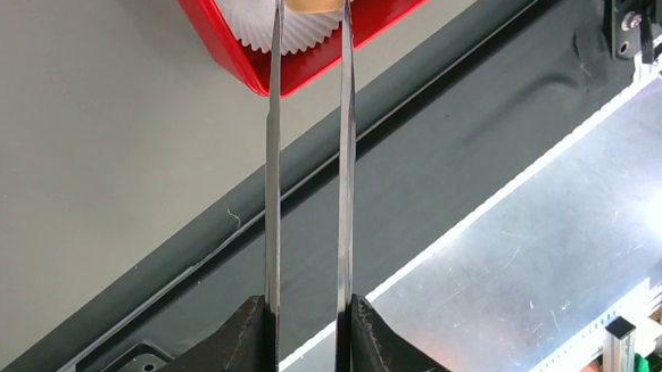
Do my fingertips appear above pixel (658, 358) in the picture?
yes
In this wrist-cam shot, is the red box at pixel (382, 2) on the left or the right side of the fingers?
right
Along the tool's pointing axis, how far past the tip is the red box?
14.8 cm
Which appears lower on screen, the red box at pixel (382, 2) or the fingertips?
the fingertips
